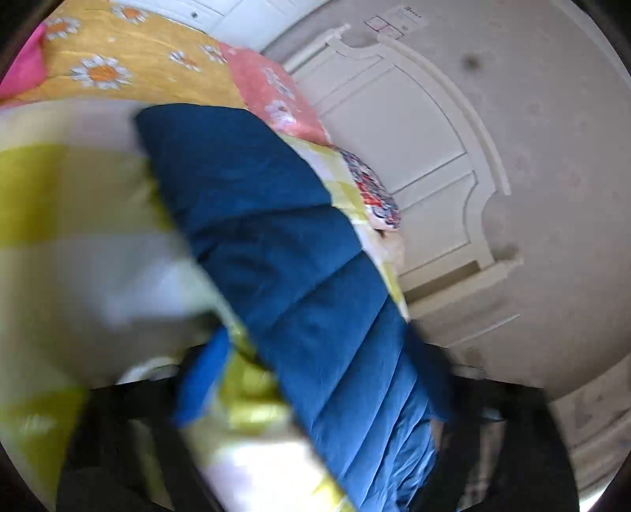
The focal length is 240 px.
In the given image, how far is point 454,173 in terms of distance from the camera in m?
0.828

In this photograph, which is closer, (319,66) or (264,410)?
(264,410)

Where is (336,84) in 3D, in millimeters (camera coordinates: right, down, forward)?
(103, -867, 1012)

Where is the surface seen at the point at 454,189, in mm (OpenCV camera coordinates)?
(554, -270, 839)

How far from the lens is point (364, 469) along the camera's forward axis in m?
0.114

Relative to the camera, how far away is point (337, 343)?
13.8cm

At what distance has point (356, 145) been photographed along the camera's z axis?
101.3 centimetres

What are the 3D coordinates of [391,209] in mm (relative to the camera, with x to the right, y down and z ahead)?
(240, -148, 742)

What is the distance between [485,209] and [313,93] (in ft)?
3.284

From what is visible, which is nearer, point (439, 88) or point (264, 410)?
point (264, 410)

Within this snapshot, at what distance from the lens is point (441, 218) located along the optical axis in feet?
2.891

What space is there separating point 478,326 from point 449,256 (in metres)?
0.348

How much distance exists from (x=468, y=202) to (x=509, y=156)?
0.306 meters

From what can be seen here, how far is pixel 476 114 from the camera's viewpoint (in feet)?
2.415

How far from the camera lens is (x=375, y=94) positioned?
929 mm

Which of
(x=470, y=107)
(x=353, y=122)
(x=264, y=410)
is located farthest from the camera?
(x=353, y=122)

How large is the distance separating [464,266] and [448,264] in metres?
0.071

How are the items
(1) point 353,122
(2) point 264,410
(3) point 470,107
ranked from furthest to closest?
(1) point 353,122, (3) point 470,107, (2) point 264,410

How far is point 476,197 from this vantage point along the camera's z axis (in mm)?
796

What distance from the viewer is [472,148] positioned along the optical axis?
0.767 meters

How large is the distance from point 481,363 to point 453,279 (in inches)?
17.98

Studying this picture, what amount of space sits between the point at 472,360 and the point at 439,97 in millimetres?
1190

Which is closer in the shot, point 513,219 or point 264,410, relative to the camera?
point 264,410
